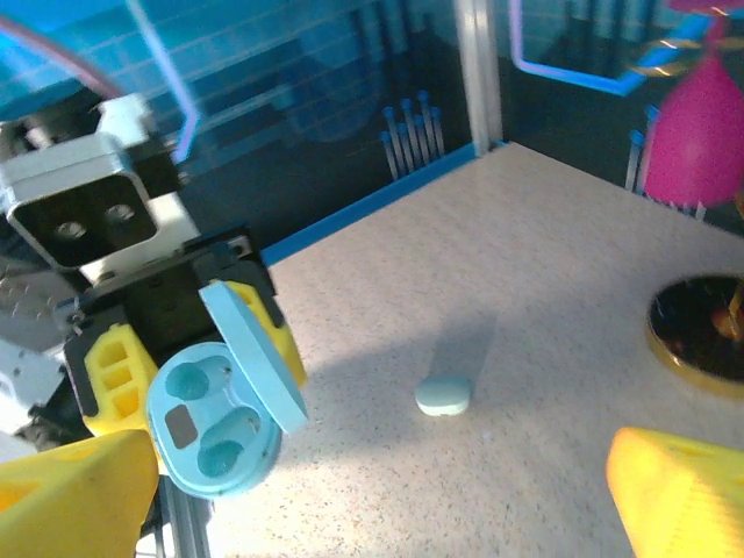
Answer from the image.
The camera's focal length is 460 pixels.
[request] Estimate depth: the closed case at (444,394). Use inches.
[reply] Approx. 18.9 inches.
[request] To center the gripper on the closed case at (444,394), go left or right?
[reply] Right.
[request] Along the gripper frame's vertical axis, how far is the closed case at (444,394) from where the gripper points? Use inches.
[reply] 9.7 inches down.
